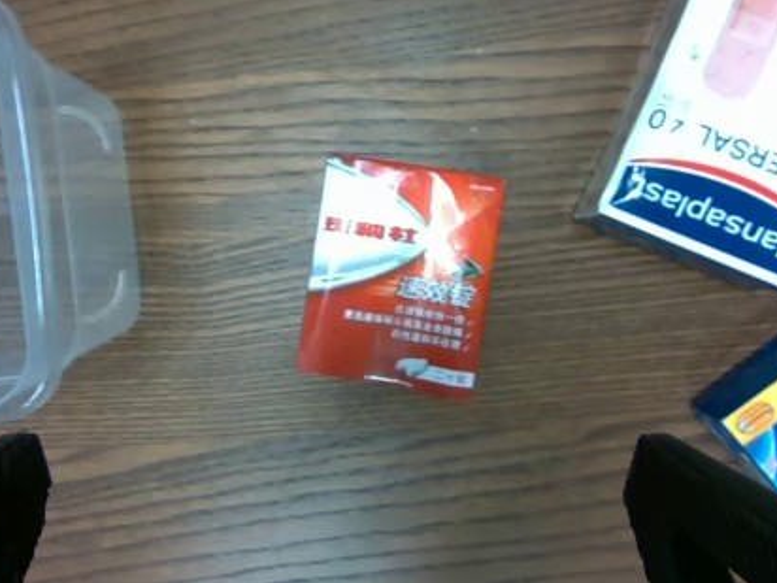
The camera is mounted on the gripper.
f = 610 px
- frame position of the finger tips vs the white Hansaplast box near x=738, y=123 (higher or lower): lower
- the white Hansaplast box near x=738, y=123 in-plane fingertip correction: 5.8 inches to the right, 0.8 inches up
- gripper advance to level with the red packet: 5.5 inches
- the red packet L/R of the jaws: right
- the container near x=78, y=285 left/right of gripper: left
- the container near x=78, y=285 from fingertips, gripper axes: 3.5 inches to the left, 1.2 inches down, 4.6 inches forward
